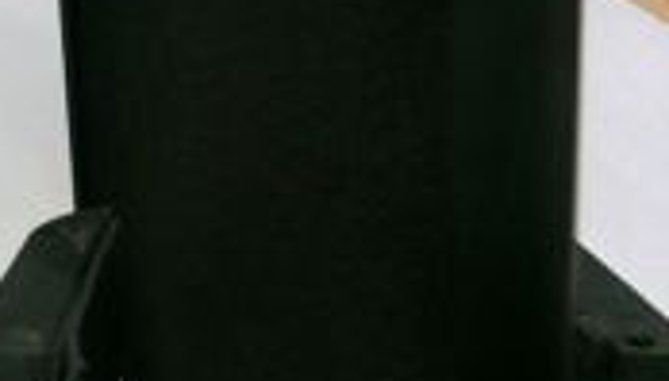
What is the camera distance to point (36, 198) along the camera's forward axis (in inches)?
10.38

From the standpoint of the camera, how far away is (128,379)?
0.313 ft

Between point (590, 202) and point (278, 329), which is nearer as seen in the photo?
point (278, 329)

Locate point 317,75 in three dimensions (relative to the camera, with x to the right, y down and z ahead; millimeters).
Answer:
(-2, -9, 64)

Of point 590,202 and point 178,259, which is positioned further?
point 590,202

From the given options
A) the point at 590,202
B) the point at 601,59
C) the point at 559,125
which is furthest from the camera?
the point at 601,59

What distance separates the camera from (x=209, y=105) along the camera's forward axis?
76 mm

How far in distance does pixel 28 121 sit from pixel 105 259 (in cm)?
22.8

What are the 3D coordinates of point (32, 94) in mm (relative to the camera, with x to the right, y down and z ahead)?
(-117, -37, 311)

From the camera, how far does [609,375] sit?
7.6 cm

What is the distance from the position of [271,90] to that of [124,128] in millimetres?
28

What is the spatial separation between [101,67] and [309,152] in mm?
37

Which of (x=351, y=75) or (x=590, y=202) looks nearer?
(x=351, y=75)

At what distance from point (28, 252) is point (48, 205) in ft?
0.613

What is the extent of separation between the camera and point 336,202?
0.210 feet

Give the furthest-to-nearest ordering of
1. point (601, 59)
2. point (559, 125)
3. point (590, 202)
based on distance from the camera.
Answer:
1. point (601, 59)
2. point (590, 202)
3. point (559, 125)

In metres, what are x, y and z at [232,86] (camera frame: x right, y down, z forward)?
(-0.009, -0.009, 0.073)

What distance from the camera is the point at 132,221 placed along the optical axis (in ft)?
0.299

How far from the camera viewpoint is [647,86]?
414mm

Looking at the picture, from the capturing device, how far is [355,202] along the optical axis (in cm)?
6.2

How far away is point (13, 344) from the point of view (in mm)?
69
